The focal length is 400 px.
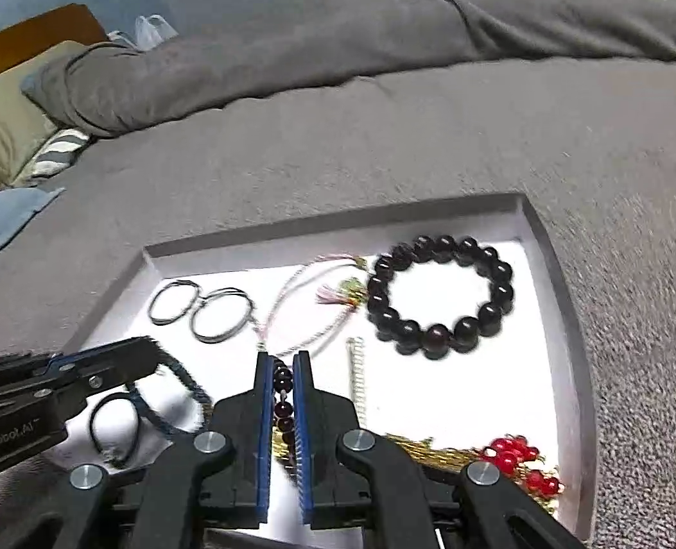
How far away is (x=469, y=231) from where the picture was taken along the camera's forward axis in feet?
0.757

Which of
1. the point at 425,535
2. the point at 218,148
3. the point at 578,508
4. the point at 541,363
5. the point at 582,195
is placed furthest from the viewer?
the point at 218,148

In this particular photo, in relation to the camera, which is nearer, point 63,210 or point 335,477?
point 335,477

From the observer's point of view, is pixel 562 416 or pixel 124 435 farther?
pixel 124 435

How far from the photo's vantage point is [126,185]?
52.9 cm

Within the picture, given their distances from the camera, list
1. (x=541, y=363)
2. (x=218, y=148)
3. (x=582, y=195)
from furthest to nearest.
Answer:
(x=218, y=148) → (x=582, y=195) → (x=541, y=363)

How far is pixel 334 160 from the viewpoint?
0.387 m

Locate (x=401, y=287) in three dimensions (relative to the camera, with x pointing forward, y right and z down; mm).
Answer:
(228, 37, 7)

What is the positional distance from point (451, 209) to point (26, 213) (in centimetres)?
77.0

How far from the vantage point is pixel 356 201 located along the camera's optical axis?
0.316 metres

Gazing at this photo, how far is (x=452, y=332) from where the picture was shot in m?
0.185

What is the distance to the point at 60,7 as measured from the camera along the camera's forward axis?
1.072 metres

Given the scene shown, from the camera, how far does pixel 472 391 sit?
168 mm

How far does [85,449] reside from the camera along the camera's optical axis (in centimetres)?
19.1

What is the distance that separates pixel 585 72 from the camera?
1.323ft

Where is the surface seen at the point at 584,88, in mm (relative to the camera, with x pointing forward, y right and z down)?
(368, 305, -216)

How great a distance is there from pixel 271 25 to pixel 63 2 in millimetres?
1285

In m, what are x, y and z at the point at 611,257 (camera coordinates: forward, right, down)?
(0.194, 0.165, -0.009)

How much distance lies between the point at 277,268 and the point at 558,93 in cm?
37.6

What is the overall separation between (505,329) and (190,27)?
96.82 inches

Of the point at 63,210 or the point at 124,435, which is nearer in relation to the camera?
the point at 124,435

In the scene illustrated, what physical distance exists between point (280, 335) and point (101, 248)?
296 mm

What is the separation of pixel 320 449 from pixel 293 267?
0.658 ft
